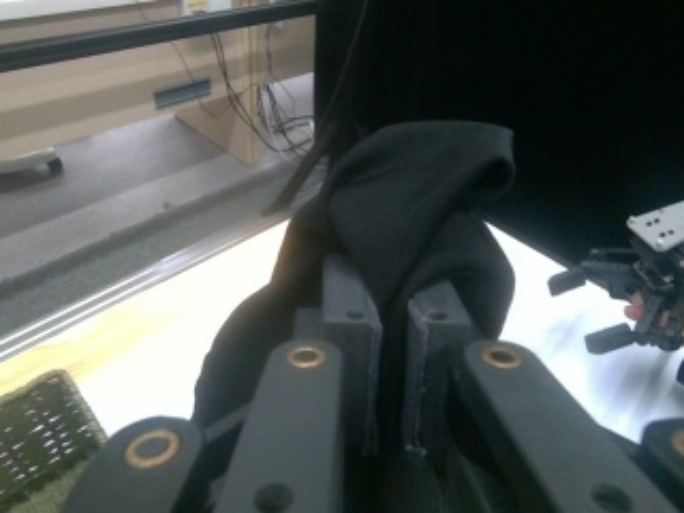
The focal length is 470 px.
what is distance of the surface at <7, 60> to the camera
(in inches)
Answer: approx. 33.5 in
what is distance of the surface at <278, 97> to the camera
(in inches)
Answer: approx. 78.1 in
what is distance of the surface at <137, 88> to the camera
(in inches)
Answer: approx. 56.1 in
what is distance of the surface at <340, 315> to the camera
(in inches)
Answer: approx. 3.2 in
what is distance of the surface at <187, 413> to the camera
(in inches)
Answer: approx. 18.3 in
